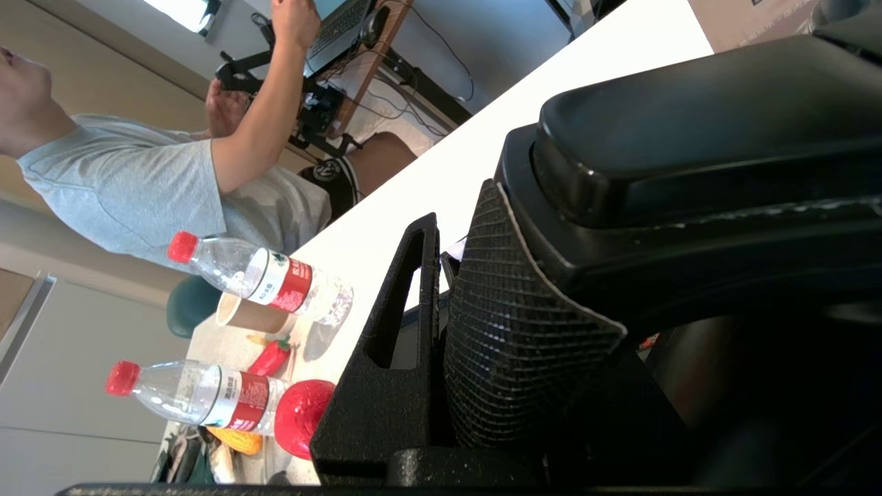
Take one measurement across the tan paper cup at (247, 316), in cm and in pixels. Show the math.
Real size ≈ 9.8 cm
Edge pixels: (217, 307), (282, 328)
Size in pixels = √((282 - 217)² + (328 - 307)²) = 68 px
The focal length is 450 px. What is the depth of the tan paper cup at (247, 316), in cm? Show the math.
Distance from the camera = focal length · real size / size in pixels = 450 · 9.8 / 68 = 64.9 cm
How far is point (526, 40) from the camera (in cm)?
168.4
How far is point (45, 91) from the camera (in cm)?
80.5
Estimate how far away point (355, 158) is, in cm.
129.3
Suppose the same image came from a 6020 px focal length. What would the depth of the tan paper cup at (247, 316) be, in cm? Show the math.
Distance from the camera = focal length · real size / size in pixels = 6020 · 9.8 / 68 = 867.6 cm
